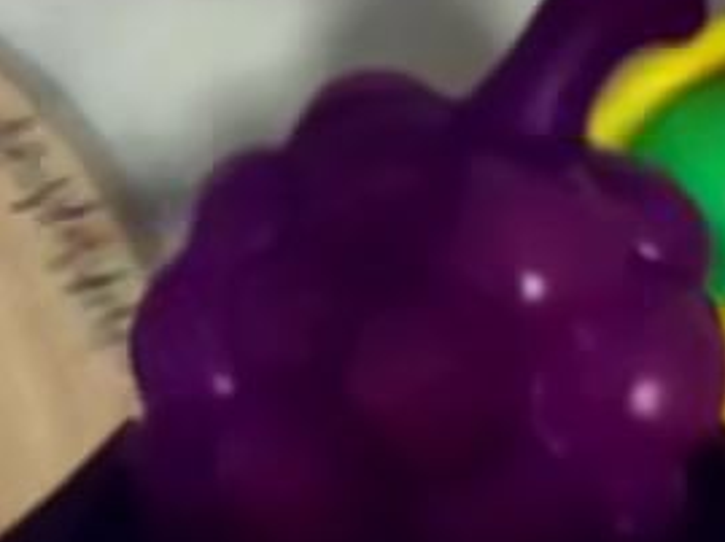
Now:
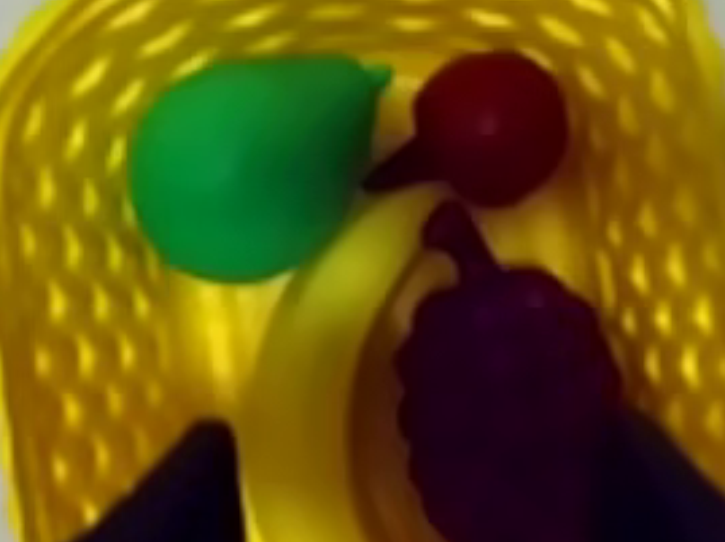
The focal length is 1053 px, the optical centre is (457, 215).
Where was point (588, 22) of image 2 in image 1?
out of view
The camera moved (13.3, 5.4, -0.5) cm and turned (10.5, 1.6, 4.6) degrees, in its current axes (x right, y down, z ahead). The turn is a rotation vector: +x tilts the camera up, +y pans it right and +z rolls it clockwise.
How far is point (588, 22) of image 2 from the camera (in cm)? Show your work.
Same point in image 1: out of view, so can't triangulate
Depth by eye ~ 28.3 cm
